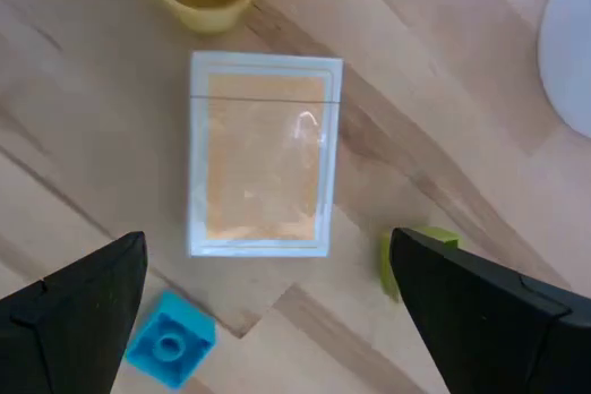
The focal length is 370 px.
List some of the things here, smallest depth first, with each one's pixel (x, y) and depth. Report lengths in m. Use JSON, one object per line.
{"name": "white and orange box", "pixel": [264, 127], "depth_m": 0.162}
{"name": "light blue plastic object", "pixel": [305, 234], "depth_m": 0.172}
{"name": "light blue plastic object", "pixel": [177, 336], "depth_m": 0.172}

